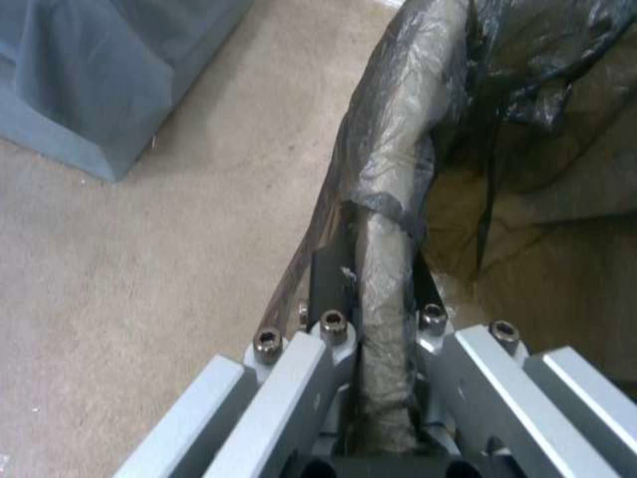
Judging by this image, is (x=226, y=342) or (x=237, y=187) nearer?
(x=226, y=342)

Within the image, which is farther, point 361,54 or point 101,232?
point 361,54

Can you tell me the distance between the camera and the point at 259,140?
2.206 feet

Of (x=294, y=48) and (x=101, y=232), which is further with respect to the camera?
(x=294, y=48)

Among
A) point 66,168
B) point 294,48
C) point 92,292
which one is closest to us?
point 92,292

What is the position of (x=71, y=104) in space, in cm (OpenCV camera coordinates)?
(-32.2, -13.7, 42.3)

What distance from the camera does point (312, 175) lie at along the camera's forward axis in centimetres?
64.6

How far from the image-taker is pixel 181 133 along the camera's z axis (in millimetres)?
658

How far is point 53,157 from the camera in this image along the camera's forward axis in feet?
1.91

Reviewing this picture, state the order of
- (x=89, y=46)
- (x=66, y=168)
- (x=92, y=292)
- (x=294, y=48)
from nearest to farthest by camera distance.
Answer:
(x=89, y=46) < (x=92, y=292) < (x=66, y=168) < (x=294, y=48)

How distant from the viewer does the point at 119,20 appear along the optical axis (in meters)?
0.41

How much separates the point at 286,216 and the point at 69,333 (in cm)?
35.2

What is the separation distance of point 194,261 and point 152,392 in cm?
16.1

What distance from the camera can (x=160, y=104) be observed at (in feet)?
1.57

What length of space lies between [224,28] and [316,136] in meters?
0.31

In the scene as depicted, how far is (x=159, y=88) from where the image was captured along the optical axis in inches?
18.65

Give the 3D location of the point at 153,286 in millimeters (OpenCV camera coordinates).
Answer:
(-254, 50, 505)

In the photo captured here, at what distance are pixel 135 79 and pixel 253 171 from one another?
0.24 metres

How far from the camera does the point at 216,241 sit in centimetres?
55.4

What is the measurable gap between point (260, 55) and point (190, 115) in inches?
9.08

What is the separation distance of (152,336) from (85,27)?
31.0cm

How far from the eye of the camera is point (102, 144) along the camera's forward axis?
48.3 cm

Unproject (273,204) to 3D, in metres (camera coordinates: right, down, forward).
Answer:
(-0.081, -0.054, 0.604)
